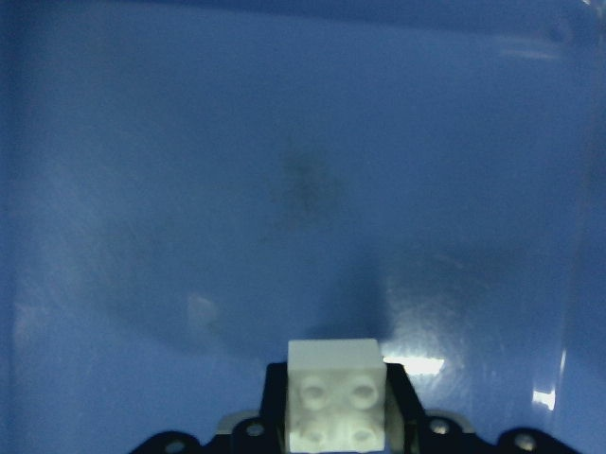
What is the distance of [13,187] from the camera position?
15.1cm

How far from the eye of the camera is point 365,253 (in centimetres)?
16.1

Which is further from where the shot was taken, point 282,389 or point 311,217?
point 311,217

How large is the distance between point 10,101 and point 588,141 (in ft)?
0.677

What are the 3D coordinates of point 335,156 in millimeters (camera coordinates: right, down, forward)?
(10, -25, 157)

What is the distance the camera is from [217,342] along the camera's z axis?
16.2 centimetres

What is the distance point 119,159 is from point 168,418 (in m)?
0.097

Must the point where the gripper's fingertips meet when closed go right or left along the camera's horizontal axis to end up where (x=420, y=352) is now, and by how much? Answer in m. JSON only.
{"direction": "right", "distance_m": 0.032}

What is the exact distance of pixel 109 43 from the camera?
0.149 m

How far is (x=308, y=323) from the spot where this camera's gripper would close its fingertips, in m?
0.025

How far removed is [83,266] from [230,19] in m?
0.101

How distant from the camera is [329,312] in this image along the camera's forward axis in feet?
0.534

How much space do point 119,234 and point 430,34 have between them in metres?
0.131

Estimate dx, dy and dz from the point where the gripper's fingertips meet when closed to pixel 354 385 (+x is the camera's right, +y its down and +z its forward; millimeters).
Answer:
(4, -5, -15)

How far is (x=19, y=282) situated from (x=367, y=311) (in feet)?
0.411

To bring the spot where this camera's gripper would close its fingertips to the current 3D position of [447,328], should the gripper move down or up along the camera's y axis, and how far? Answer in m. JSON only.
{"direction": "up", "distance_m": 0.019}

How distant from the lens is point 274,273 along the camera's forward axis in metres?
0.160

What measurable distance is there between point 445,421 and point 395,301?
0.055m

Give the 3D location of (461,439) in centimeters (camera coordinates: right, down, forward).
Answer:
(3.8, 5.3, 10.8)

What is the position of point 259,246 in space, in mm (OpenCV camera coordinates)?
(-17, 7, 159)

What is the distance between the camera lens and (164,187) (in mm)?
155

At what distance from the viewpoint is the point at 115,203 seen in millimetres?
154

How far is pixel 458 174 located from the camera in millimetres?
161

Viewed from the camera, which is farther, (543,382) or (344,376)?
(543,382)
